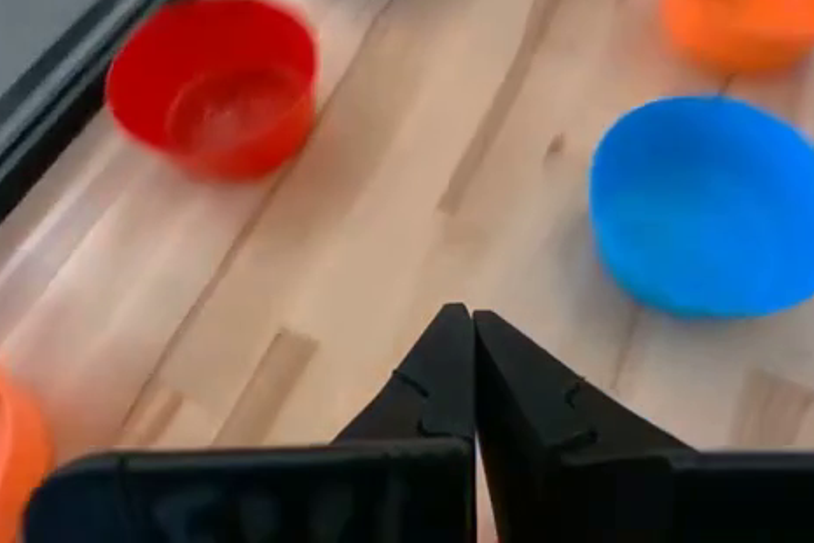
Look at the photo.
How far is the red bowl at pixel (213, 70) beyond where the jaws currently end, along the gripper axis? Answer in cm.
26.8 centimeters.

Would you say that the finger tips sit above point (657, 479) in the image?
Yes.

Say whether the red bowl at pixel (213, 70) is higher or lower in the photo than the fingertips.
Higher.

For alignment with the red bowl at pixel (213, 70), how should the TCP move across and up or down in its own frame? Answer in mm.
143 millimeters to the left, then 32 millimeters up.

